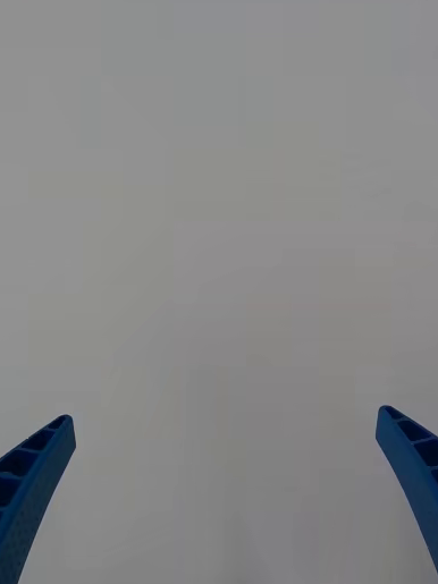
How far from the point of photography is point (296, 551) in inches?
9.19

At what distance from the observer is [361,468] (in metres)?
0.227

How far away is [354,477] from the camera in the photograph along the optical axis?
0.227 m

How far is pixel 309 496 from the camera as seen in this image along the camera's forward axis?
0.760 feet

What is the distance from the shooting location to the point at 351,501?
227 millimetres

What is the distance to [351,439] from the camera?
228mm

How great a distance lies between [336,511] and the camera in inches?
8.98

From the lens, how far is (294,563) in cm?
23.4

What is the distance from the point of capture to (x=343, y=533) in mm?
227
